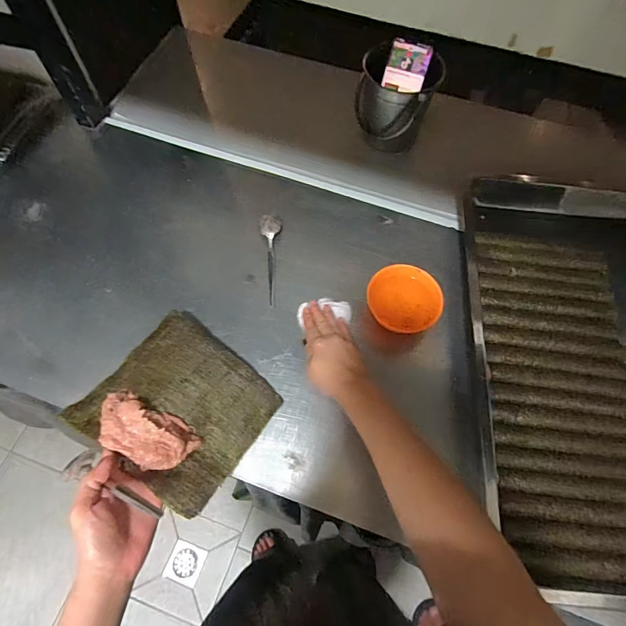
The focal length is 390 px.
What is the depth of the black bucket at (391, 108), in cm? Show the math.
Endpoints: (392, 42), (392, 153)
True span ≈ 20.5 cm
Span in the image = 153 − 42 = 111 px
Distance from the camera = focal length × true span / span in the image = 390 × 20.5 / 111 = 72.0 cm
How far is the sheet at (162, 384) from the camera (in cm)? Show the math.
Endpoints: (121, 364), (239, 462)
True span ≈ 19.1 cm
Span in the image = √((239 − 121)² + (462 − 364)²) = 153 px
Distance from the camera = focal length × true span / span in the image = 390 × 19.1 / 153 = 48.7 cm
